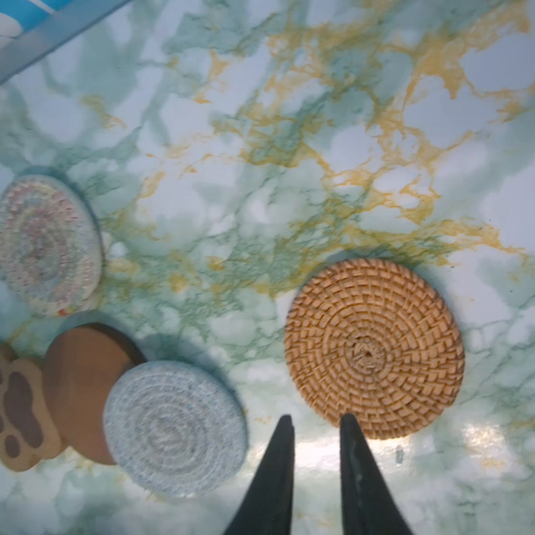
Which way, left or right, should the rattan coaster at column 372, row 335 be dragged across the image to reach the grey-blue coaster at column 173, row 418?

left

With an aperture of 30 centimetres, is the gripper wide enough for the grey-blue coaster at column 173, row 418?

yes

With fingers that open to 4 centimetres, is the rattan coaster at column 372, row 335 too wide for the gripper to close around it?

yes

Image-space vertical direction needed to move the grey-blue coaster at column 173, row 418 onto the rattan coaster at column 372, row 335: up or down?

up

